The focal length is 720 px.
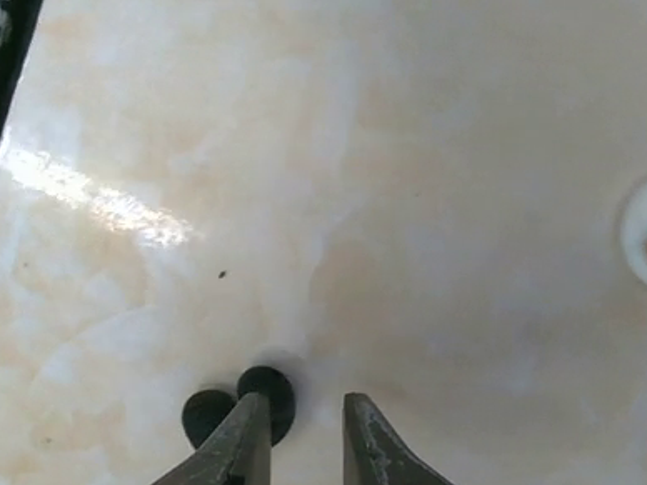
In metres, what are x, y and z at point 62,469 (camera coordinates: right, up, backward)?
(-0.067, -0.058, -0.180)

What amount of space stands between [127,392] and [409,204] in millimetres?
81

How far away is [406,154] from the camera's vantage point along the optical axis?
0.501 feet

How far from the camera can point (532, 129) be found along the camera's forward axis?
0.151m

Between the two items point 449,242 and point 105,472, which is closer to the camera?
point 449,242

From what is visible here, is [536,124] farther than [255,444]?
Yes

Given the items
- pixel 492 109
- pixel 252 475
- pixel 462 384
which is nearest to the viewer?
pixel 252 475

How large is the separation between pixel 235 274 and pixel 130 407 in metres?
0.045

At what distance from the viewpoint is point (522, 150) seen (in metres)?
0.152

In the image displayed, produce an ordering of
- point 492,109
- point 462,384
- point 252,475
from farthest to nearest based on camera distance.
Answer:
point 462,384 → point 492,109 → point 252,475

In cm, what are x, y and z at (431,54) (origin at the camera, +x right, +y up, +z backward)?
(2.1, 3.7, -14.6)

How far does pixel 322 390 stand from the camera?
172 mm

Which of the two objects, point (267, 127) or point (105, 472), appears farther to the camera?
point (105, 472)

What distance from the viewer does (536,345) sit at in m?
0.167

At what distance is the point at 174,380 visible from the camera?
0.171 metres

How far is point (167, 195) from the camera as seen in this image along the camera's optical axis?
0.156 meters

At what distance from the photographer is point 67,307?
16.5cm

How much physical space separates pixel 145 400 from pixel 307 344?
4.3cm

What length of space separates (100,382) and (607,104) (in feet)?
0.424

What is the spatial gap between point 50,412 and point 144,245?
0.169ft

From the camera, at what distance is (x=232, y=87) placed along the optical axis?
14.8 centimetres

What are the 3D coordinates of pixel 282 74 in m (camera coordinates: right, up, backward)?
(-0.008, 0.033, -0.148)

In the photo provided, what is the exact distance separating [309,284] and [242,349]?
23mm
